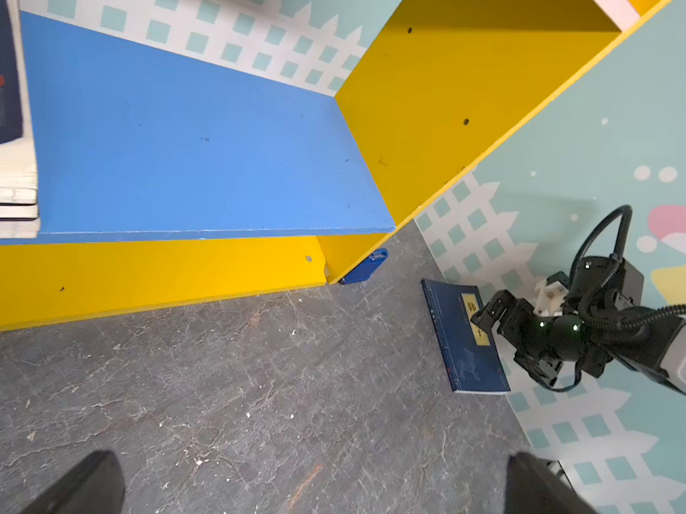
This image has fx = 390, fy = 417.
Prompt: What depth would a depth sensor at the camera report for the spot at pixel (556, 376)?
Response: About 60.7 cm.

Prompt: Need to know the nearer one: the spot at pixel (453, 2) or the spot at pixel (448, 380).
Response: The spot at pixel (453, 2).

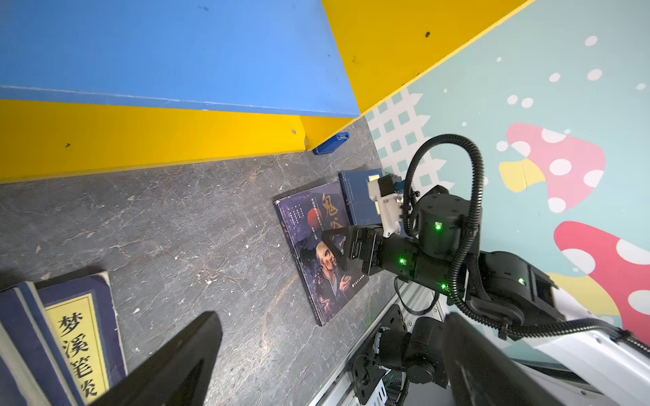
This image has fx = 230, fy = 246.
Prompt: What depth would a depth sensor at the camera report for the spot at pixel (489, 183)?
Response: About 54.6 cm.

Prompt: Need to know the nearer one: the spot at pixel (579, 234) or the spot at pixel (433, 184).
Response: The spot at pixel (579, 234).

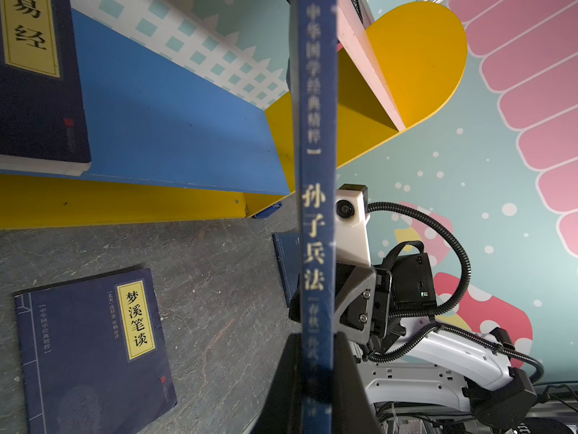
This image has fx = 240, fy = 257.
Prompt: What depth would a depth sensor at the camera report for the spot at pixel (482, 412)?
Response: About 35.4 cm.

Prompt: Need to know the nearer one: the spot at pixel (32, 53) or the spot at pixel (199, 19).
Response: The spot at pixel (32, 53).

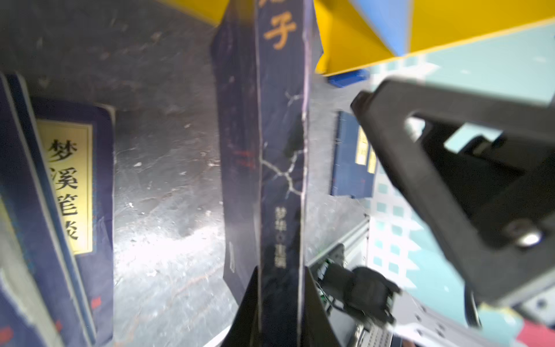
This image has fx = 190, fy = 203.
Prompt: What depth would a depth sensor at the camera report for the spot at pixel (131, 77)?
Response: About 16.9 cm.

Prompt: Need to know the nearer one: the spot at pixel (77, 209) or the spot at pixel (329, 163).
Response: The spot at pixel (77, 209).

